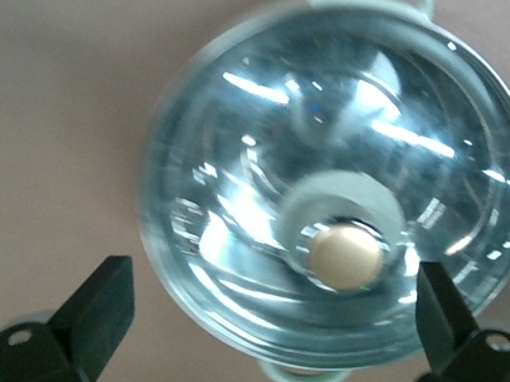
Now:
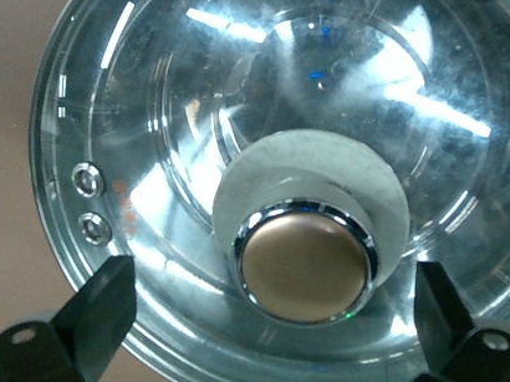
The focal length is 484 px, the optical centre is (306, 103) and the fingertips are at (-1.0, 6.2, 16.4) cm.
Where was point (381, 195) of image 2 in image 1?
[384, 211]
